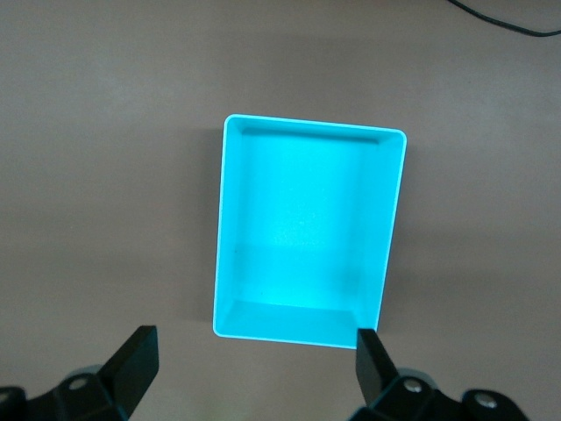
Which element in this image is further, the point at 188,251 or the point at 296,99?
the point at 188,251

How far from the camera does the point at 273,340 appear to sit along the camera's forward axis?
0.499m

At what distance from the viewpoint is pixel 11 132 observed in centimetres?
54.9

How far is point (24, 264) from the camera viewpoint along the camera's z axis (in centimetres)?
59.0

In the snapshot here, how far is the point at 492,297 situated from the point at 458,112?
1.050ft

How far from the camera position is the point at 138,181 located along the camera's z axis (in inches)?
22.02

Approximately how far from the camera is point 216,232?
22.53 inches

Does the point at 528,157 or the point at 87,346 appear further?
the point at 87,346

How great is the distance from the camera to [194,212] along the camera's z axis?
1.860 feet

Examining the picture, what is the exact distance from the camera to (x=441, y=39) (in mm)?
510

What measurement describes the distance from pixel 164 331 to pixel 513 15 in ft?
2.502

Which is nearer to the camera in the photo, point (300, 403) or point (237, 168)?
point (237, 168)

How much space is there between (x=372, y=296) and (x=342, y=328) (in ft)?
0.249

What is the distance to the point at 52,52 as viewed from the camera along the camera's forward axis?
1.723ft

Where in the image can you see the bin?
[307,228]

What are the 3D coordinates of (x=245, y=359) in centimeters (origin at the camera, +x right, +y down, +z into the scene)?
(-6.7, 26.8, 61.4)

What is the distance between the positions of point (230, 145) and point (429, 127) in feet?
1.026

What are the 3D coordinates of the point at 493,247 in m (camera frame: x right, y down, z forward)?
(0.353, 0.060, 0.565)
